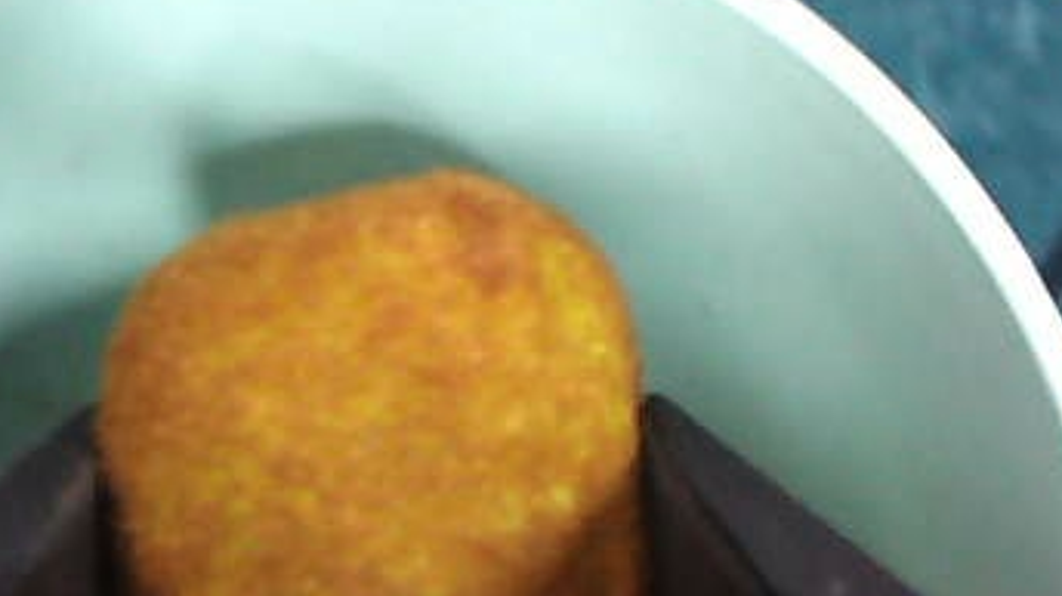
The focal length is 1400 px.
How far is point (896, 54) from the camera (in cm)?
17.1
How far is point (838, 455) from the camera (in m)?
0.125
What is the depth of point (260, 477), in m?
0.100
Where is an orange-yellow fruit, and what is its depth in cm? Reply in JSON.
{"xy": [375, 504], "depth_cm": 9.9}
